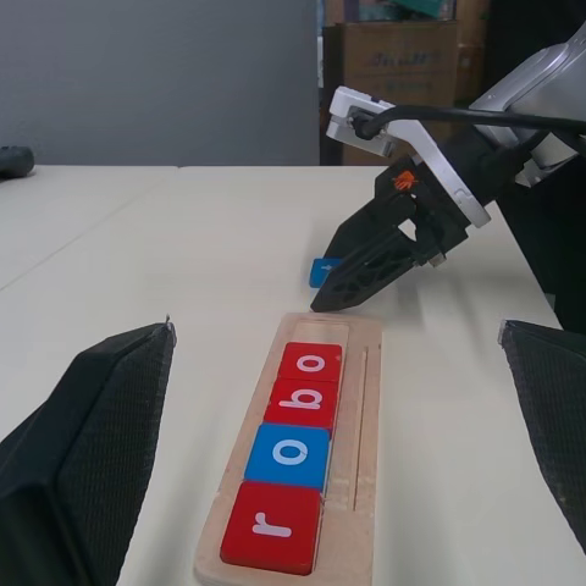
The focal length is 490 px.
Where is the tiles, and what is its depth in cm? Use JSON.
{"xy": [289, 454], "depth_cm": 18.0}
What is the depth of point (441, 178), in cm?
27.2
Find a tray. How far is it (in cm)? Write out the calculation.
Pixel: (352, 482)
Edges: (233, 448), (376, 454)
Apparent size = √((376 − 233)² + (454 − 448)²) = 143 px
True size ≈ 5.4 cm
Depth = focal length × true size ÷ apparent size = 490 × 5.4 ÷ 143 = 18.5 cm
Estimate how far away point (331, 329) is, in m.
0.264
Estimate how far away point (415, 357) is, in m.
0.277
